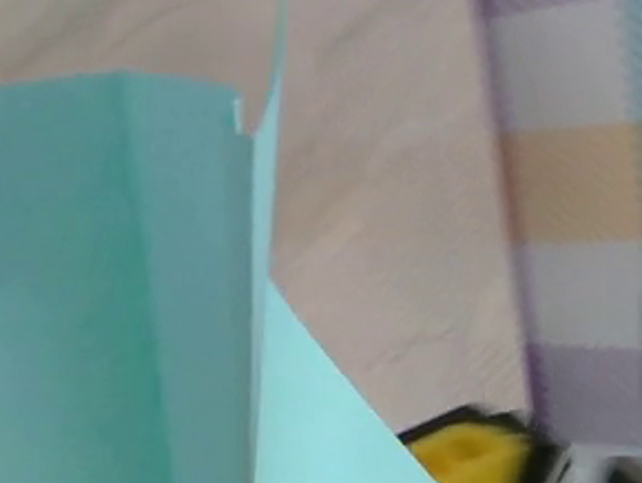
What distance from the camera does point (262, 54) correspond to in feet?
1.243

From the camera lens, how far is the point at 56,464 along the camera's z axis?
0.429 feet

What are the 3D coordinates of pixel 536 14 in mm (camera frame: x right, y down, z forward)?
(155, -164, 643)

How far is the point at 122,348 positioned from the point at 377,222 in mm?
339

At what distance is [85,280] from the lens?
5.21 inches

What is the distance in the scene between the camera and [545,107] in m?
0.663

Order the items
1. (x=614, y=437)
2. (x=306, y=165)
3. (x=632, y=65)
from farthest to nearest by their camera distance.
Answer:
1. (x=614, y=437)
2. (x=632, y=65)
3. (x=306, y=165)

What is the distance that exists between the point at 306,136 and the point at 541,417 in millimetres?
437

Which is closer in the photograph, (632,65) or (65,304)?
(65,304)

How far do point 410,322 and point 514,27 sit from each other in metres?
0.271

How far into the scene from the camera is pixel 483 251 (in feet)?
1.943

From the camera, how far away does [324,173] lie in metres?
0.422

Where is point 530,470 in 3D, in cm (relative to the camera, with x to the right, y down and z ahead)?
(5.9, 6.5, 25.3)

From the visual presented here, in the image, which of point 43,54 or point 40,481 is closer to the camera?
point 40,481

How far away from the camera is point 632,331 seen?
2.248 ft

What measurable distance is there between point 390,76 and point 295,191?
0.390 feet

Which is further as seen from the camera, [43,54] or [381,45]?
[381,45]

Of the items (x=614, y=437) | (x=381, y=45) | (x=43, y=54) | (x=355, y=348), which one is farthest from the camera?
(x=614, y=437)

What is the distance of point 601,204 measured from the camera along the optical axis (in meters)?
0.666

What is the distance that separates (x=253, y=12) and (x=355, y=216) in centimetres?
12.2

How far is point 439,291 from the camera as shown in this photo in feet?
1.743

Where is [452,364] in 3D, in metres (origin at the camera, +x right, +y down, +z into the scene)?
(0.080, 0.076, 0.546)

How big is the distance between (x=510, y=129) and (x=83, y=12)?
451mm
